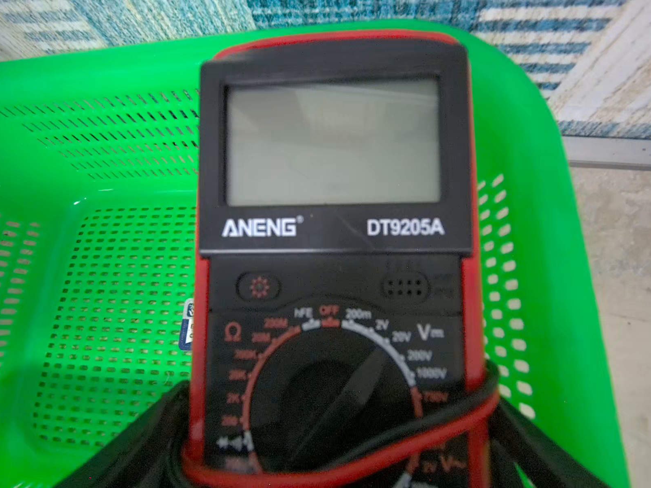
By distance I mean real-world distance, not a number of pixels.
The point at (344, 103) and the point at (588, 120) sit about 9.6 inches from each other.
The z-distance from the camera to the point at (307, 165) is 3.4 inches.
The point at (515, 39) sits 6.6 inches from the camera.
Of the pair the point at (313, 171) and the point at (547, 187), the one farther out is the point at (547, 187).
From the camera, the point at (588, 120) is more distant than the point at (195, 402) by 5.2 inches.
